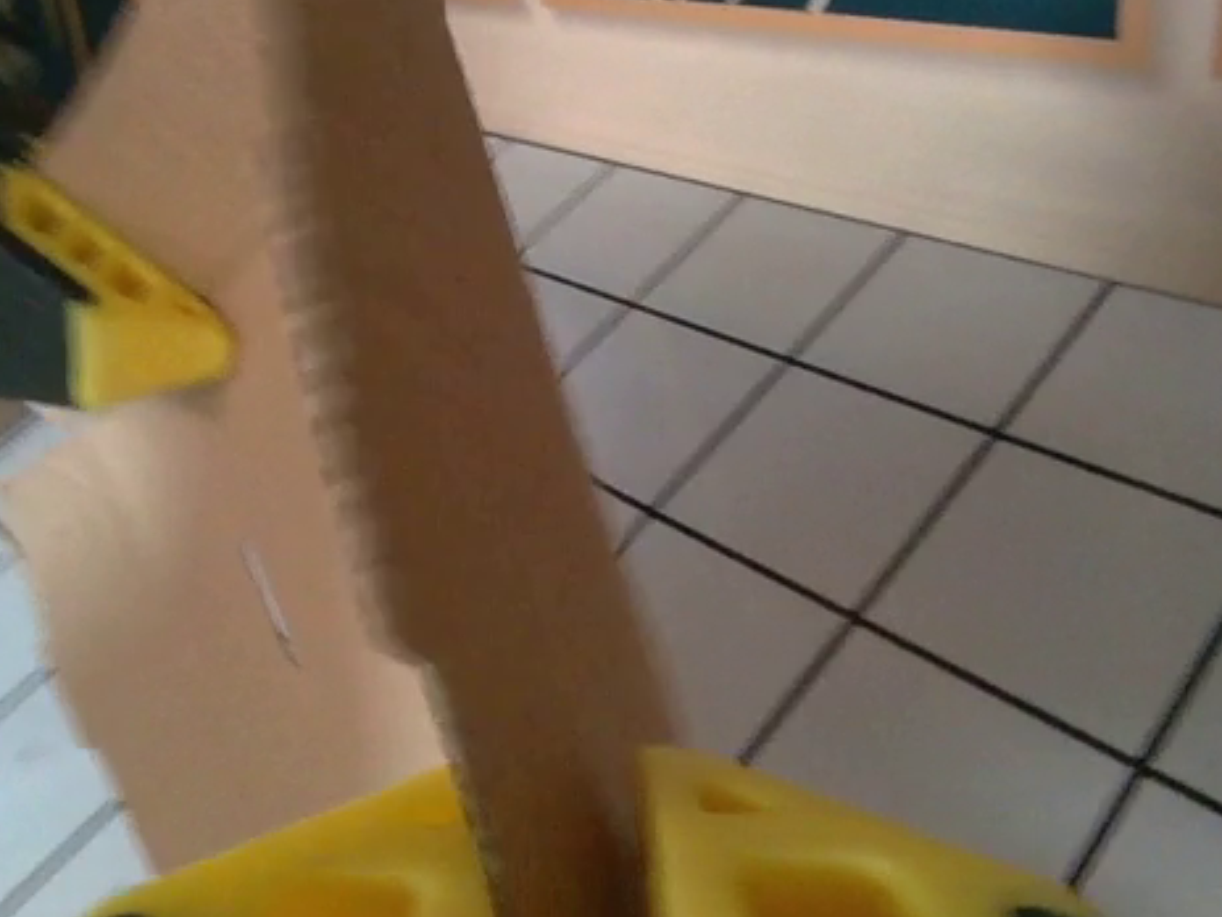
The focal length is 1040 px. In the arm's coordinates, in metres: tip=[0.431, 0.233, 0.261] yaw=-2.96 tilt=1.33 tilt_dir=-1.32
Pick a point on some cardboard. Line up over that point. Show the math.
Cardboard: at (475, 467)
Spot straight below the gripper: (572, 806)
Error right in the picture ~ 0.001 m
Error up in the picture ~ 0.012 m
Picture right, in the arm's axes = (cos(yaw), sin(yaw)) = (cos(-2.96), sin(-2.96)) = (-0.984, -0.181)
Picture up, in the arm's axes = (-sin(yaw), cos(yaw)) = (0.181, -0.984)
Move = error right * picture right + error up * picture up = 0.001 * (-0.984, -0.181) + 0.012 * (0.181, -0.984) = (0.001, -0.012) m
New position = tip + move = (0.431, 0.233) + (0.001, -0.012) = (0.432, 0.221) m
Length of the move = sqrt(0.001**2 + (-0.012)**2) = 0.012 m
Already lined up (within 0.02 m)? 0.012 < 0.02, so yes
